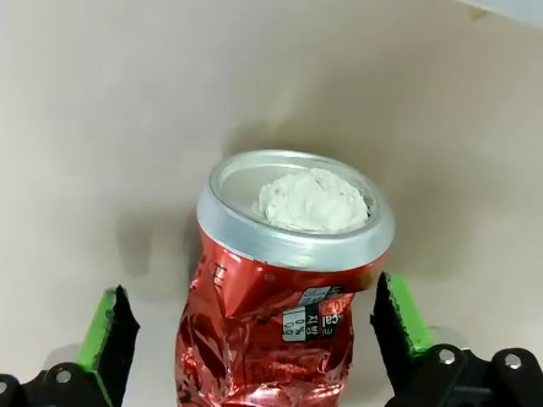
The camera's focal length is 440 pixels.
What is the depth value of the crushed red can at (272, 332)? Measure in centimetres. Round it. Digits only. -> 11
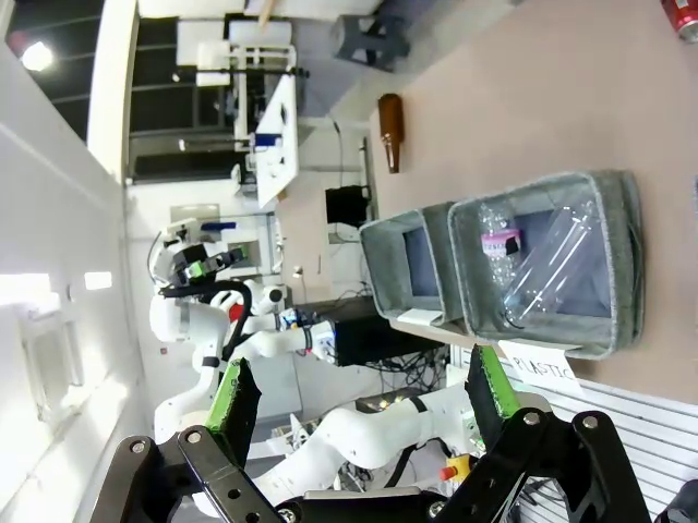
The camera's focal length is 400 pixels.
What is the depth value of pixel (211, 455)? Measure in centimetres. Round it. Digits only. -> 9
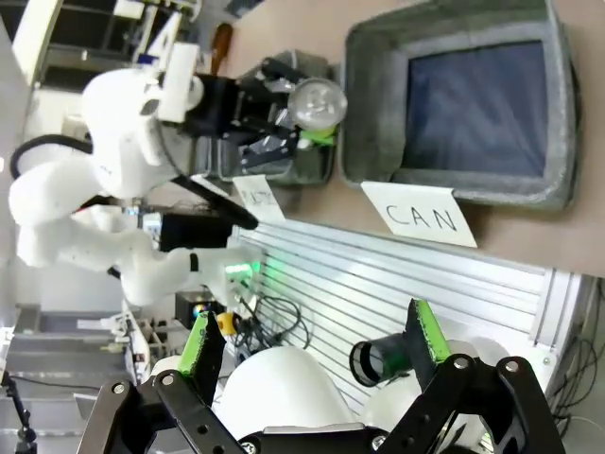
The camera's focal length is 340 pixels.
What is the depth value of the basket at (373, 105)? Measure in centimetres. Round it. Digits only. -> 46
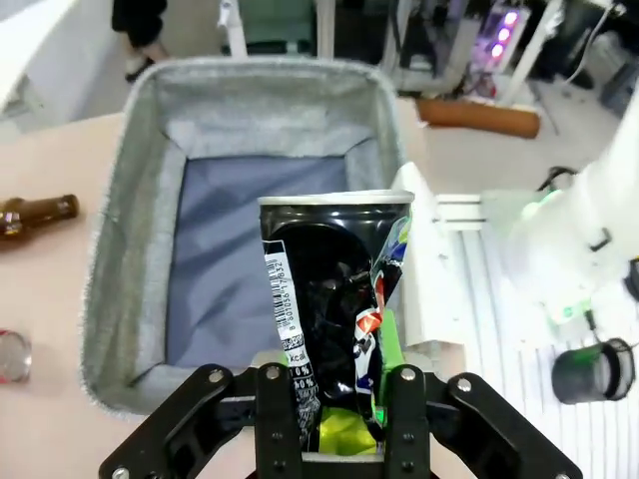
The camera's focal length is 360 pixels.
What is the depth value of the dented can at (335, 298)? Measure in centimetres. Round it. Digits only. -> 11
